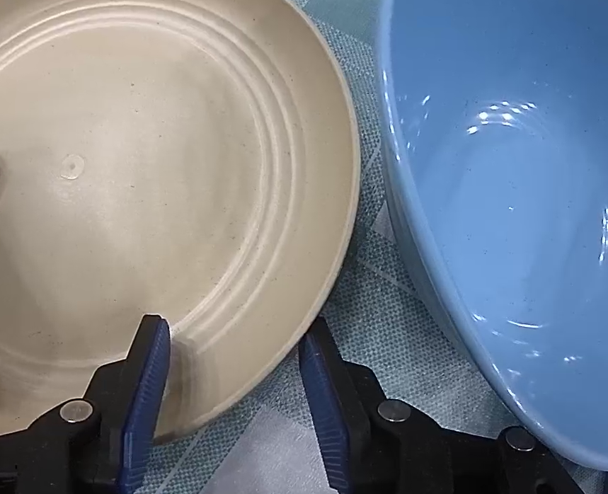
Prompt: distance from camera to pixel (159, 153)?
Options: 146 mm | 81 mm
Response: 146 mm

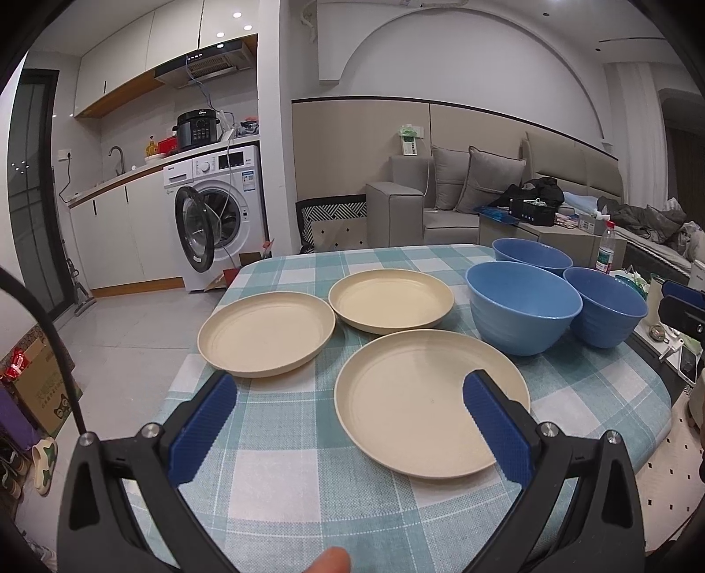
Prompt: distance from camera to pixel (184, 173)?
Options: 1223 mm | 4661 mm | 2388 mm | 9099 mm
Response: 1223 mm

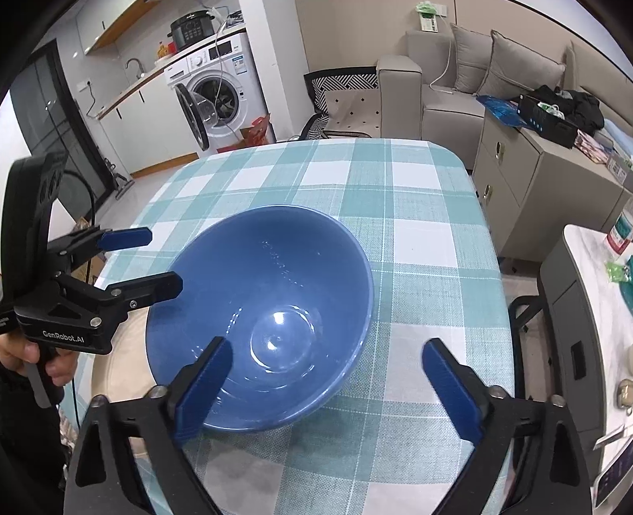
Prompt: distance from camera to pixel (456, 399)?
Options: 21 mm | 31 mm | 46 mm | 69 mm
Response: 69 mm

